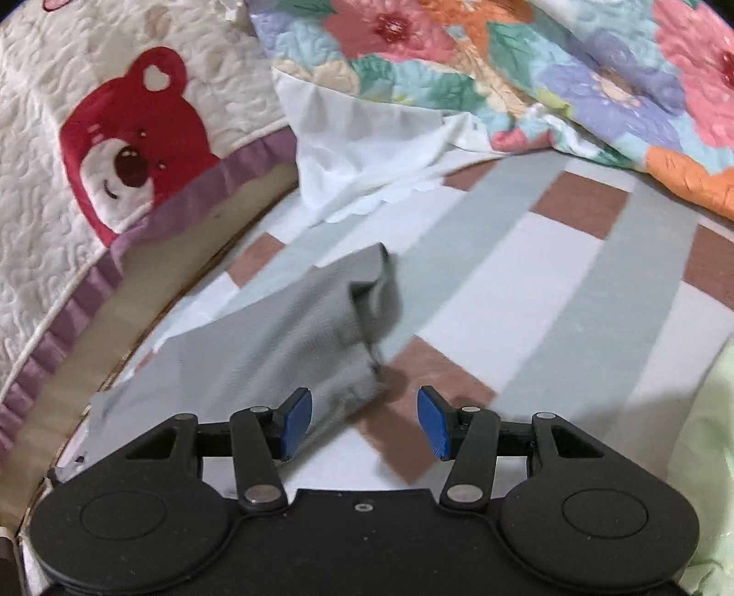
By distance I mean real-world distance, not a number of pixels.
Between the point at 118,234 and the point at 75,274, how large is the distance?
0.312 feet

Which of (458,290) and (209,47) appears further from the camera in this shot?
(209,47)

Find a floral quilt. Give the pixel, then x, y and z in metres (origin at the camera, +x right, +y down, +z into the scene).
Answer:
(505,60), at (0.143, -0.260, 0.252)

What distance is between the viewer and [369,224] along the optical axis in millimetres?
303

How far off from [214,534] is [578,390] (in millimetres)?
168

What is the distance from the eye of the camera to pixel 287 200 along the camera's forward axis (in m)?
0.41

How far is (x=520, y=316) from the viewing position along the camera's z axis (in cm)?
18.8

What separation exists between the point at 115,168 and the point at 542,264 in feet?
1.28

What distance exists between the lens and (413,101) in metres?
0.32

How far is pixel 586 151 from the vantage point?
0.23 m

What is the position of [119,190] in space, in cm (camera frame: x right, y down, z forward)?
(-24.7, -13.1, 26.9)

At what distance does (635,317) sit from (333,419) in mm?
186

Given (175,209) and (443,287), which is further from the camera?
(175,209)

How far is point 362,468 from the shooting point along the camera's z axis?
177 millimetres

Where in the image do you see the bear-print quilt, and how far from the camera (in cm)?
(129, 151), 26.6 cm

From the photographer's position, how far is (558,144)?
0.24 meters

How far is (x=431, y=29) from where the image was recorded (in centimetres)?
28.2

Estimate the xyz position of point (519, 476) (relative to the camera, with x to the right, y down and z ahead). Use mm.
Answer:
(68, 68, 128)

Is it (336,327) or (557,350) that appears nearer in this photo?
(557,350)

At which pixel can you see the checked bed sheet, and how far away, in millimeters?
[551,275], 193 millimeters
